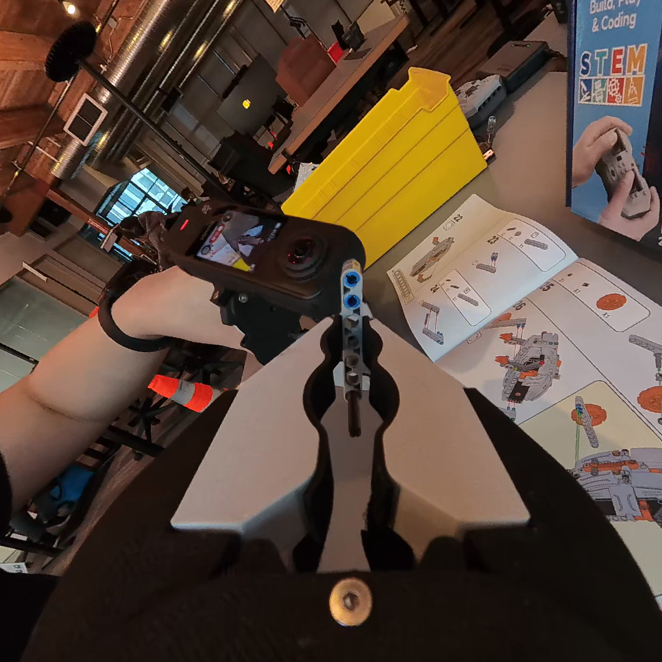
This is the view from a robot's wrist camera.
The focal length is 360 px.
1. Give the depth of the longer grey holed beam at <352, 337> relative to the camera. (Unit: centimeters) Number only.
14
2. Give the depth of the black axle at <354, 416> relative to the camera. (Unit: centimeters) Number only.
14
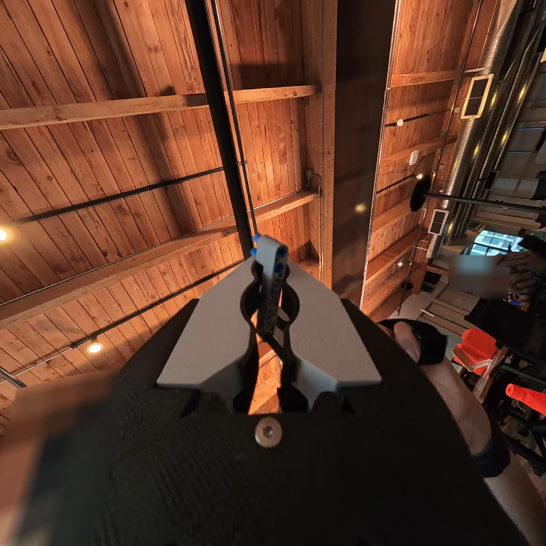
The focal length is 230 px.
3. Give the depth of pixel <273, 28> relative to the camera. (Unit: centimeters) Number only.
241
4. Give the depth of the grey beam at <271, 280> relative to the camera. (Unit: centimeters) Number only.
12
